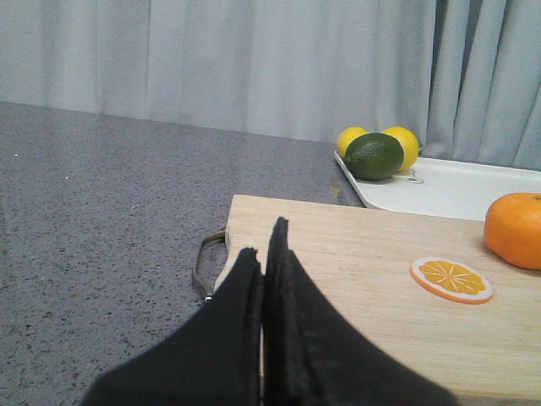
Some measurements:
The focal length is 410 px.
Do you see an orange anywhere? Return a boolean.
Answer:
True
